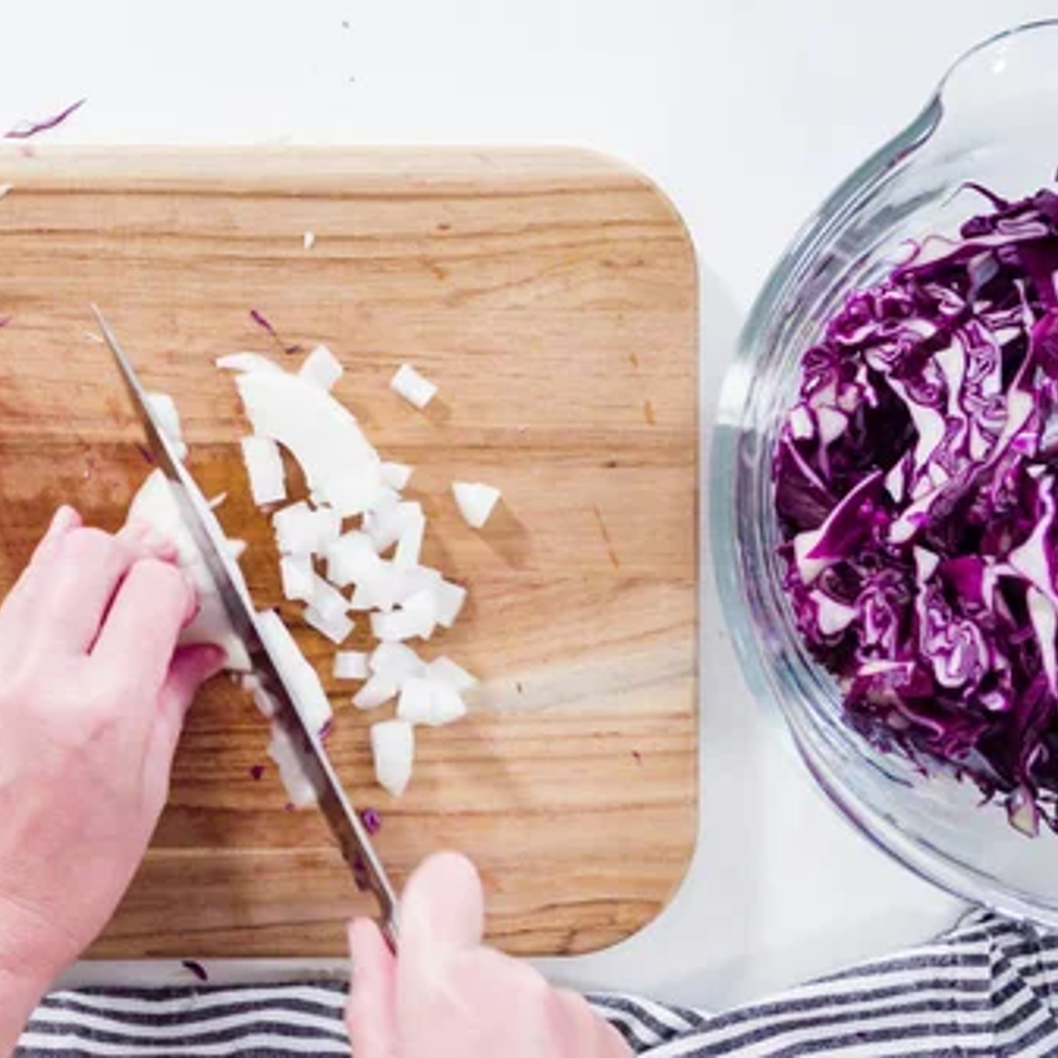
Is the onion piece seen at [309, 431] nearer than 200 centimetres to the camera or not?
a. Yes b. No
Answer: a.
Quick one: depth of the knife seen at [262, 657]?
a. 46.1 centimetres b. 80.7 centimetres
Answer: b.
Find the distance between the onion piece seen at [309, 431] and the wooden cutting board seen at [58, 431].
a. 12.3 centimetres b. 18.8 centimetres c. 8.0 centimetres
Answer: c.
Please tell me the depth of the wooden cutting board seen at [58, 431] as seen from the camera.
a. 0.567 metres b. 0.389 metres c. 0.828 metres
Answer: c.
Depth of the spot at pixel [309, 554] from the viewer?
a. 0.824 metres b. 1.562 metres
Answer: a.
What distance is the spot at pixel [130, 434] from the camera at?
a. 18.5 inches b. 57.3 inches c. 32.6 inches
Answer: c.
